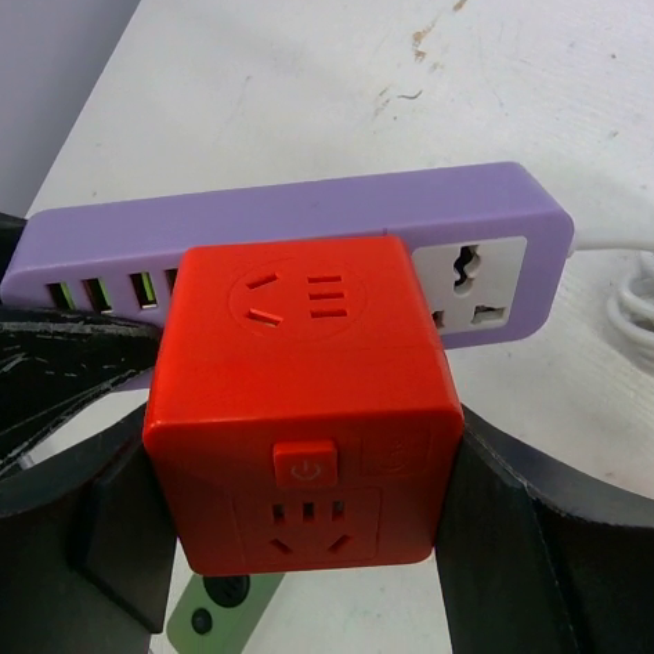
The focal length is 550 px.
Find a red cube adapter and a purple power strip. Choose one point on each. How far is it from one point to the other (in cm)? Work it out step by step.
Red cube adapter: pixel (303, 422), depth ≈ 9.5 cm
Purple power strip: pixel (112, 245), depth ≈ 14.0 cm
Offset across the image ≈ 6.2 cm
Depth offset = 14.0 − 9.5 = 4.5 cm
Straight-line distance = √(offset across the image² + depth offset²) = √(6.2² + 4.5²) = 7.7 cm
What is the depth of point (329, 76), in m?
0.390
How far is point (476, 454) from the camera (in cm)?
9.5
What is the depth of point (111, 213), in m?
0.151
